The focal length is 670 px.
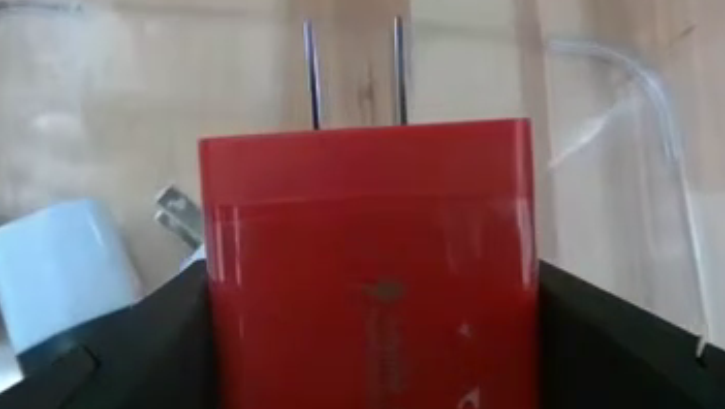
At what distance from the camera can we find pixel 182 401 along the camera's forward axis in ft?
0.26

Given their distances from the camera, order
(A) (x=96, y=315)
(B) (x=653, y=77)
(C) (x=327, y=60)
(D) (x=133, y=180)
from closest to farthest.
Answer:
(A) (x=96, y=315)
(D) (x=133, y=180)
(C) (x=327, y=60)
(B) (x=653, y=77)

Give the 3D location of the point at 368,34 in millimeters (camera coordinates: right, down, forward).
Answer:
(2, -54, 211)

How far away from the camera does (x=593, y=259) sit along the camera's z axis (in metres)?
0.20

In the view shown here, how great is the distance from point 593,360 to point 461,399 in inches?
0.72

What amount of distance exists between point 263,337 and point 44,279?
0.246ft

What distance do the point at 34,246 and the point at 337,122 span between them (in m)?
0.09

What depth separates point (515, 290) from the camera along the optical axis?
0.09 meters

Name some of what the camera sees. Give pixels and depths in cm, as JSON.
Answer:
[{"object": "smooth red plastic charger", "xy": [372, 321], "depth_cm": 8.9}]

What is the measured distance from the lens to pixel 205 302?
8.8 centimetres

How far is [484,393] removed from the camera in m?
0.09

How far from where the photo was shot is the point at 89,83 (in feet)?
0.62

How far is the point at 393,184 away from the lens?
0.09 m

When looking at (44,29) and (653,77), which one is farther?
(653,77)

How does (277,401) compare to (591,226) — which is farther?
(591,226)

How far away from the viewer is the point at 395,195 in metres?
0.09

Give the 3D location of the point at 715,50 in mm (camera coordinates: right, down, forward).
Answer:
(122, -54, 237)

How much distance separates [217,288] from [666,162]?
17.6 cm
